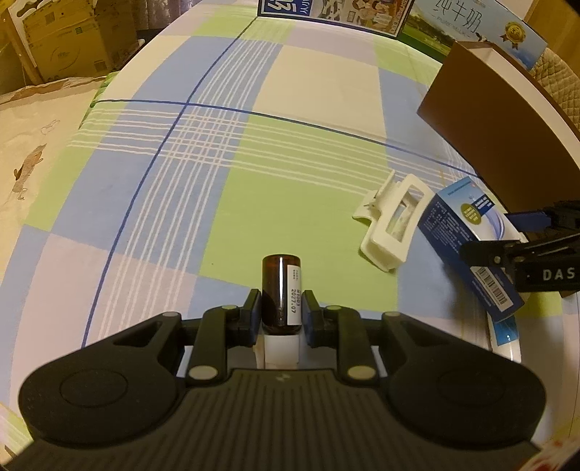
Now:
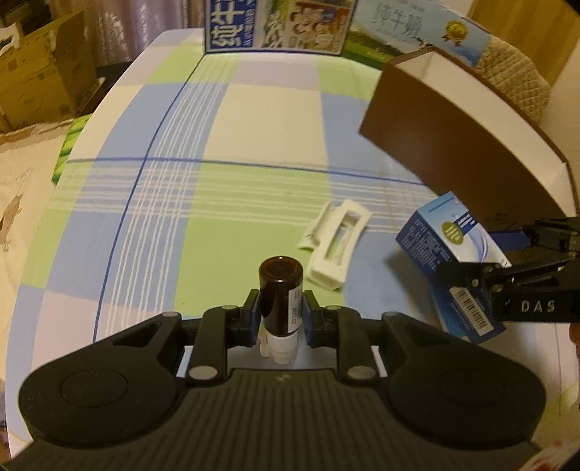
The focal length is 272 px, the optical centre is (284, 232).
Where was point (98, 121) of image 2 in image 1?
[137, 65]
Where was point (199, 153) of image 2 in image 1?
[247, 105]
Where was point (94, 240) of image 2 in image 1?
[116, 181]
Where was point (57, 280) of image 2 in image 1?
[66, 222]
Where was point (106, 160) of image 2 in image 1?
[142, 102]
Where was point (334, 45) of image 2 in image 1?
[392, 27]
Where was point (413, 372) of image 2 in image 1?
on the gripper
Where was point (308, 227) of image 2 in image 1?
[366, 197]
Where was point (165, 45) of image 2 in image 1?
[215, 4]
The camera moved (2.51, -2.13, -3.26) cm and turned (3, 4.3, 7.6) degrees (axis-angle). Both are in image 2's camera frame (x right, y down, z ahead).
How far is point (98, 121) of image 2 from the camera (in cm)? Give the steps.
In image 1: (137, 65)
Lens distortion: too large to triangulate
Depth ≈ 31.0 cm
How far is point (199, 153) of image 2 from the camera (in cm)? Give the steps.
In image 1: (247, 105)
Lens distortion: too large to triangulate
Depth ≈ 30.1 cm
